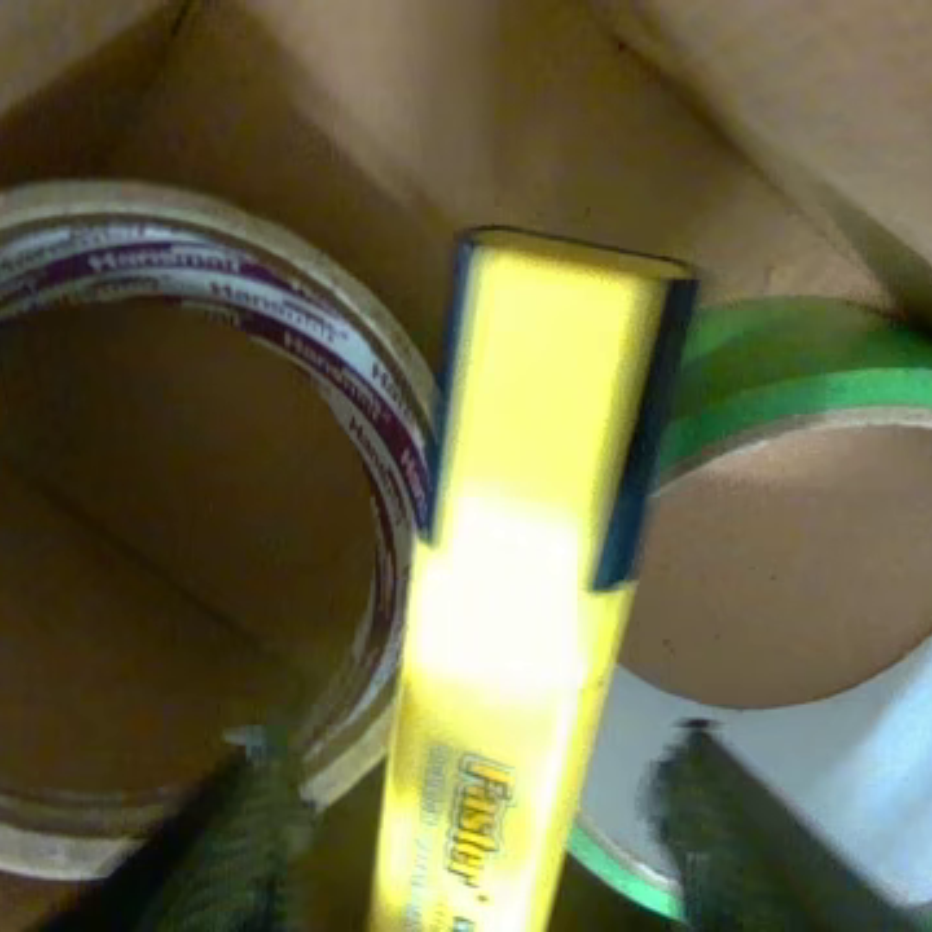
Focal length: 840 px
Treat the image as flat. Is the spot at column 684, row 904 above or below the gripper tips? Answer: The spot at column 684, row 904 appears below the gripper tips in the image.
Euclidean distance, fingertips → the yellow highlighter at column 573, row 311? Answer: 0.053 m, roughly.
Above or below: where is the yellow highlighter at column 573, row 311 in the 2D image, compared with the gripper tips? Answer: In the 2D image, the yellow highlighter at column 573, row 311 is above the gripper tips.
